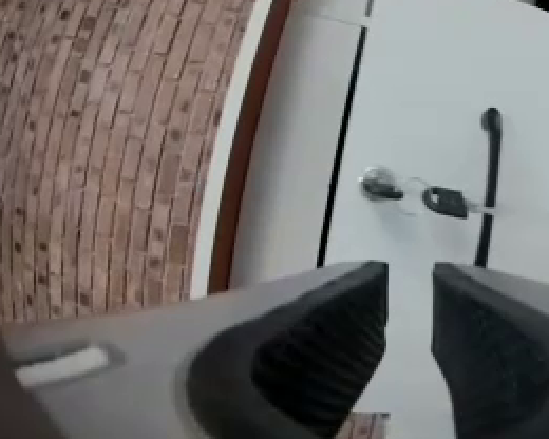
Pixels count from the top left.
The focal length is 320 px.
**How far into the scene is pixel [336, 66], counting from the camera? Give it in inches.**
approx. 11 inches

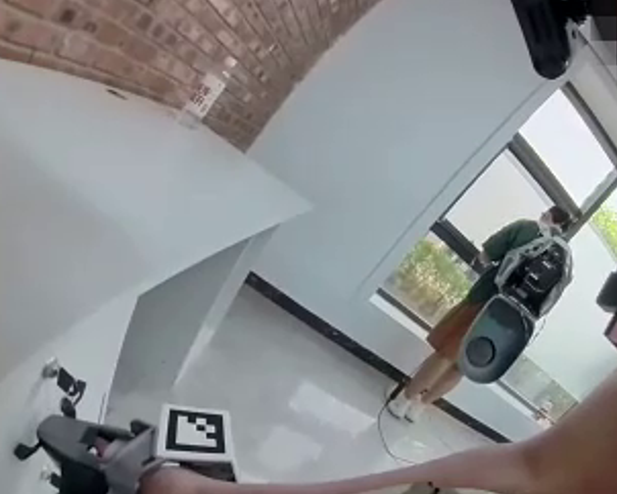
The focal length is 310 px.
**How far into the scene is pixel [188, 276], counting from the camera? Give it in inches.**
approx. 38 inches

